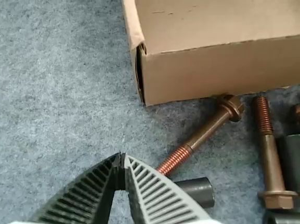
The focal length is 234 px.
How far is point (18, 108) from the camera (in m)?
0.174
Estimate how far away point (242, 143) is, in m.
0.150
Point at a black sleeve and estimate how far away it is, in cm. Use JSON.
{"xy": [197, 191], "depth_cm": 13.0}
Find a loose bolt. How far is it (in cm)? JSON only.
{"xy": [203, 134], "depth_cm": 14.6}
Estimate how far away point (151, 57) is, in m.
0.108
